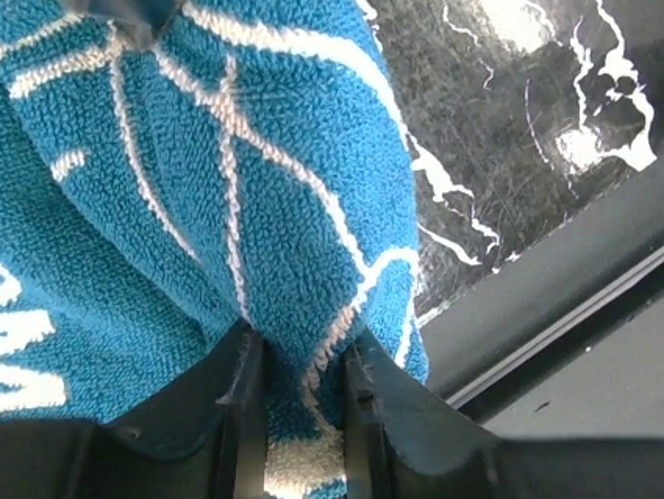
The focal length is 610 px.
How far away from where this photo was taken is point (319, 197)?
0.385ft

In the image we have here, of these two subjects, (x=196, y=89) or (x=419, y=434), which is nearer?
(x=419, y=434)

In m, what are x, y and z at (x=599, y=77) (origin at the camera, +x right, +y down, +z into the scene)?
(0.081, -0.052, 0.186)

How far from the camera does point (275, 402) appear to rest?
128 millimetres

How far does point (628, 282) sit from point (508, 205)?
0.058 metres

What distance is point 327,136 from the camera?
0.116 metres

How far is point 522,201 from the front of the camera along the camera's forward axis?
191mm

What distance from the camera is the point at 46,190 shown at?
13.9 centimetres

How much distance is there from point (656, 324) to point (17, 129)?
205 mm

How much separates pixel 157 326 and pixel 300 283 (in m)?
0.047

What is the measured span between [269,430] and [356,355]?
0.085 feet

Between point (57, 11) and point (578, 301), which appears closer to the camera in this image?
point (57, 11)

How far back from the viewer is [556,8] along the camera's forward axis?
177mm

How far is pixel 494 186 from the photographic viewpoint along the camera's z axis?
18.7 centimetres

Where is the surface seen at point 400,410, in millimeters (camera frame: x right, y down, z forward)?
(10, 23, 87)

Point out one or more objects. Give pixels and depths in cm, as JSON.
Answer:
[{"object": "cloth", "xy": [188, 140], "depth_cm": 12.1}]

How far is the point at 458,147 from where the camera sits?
0.182m

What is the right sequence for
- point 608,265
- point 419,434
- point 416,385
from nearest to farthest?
point 419,434 → point 416,385 → point 608,265
